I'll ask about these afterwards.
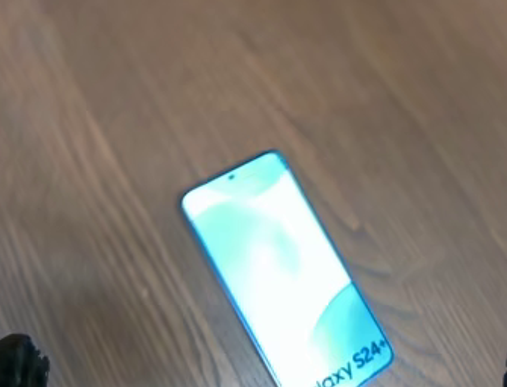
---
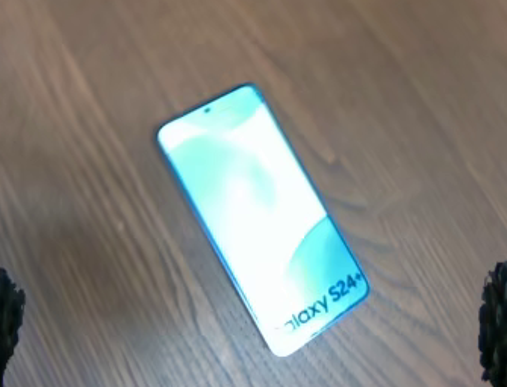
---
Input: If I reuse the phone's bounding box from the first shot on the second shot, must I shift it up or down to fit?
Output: Up
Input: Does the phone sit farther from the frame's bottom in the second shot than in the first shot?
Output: Yes
